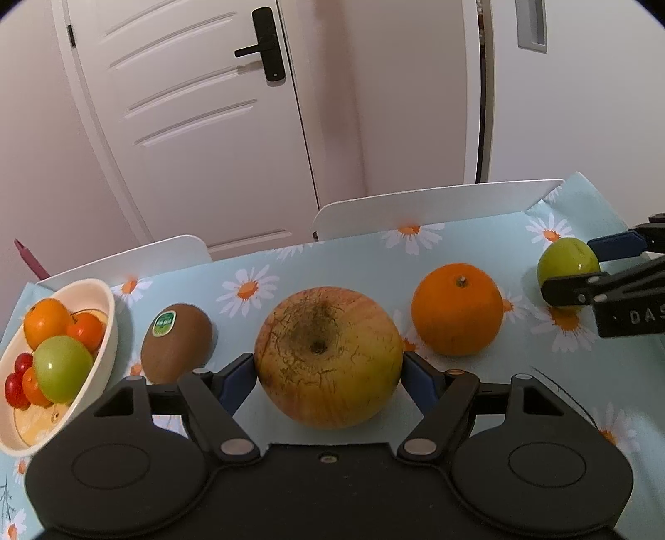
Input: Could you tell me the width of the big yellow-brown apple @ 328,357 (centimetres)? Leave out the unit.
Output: 6.6
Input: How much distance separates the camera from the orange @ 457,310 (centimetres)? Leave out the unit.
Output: 16.0
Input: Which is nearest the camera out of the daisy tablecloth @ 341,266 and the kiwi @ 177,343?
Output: kiwi
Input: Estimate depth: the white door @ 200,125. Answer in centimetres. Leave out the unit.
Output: 92.4
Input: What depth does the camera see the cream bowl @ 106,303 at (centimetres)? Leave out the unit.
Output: 22.9
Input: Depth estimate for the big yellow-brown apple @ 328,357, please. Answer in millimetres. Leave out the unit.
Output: 124
